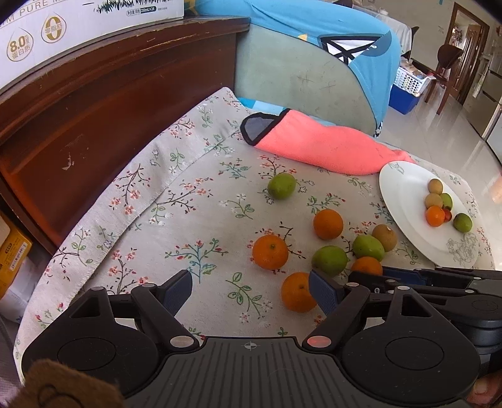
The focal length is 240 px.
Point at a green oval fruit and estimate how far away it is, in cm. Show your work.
Pixel: (281, 186)
Opposite edges: (273, 177), (290, 195)
Size in pixels = √((290 - 273)² + (195 - 177)²) = 25 px
True size ≈ 2.8 cm
Distance = focal length × true size / size in pixels = 240 × 2.8 / 25 = 26.9 cm
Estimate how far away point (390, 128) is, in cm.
118.8
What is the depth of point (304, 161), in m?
0.32
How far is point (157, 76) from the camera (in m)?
0.24
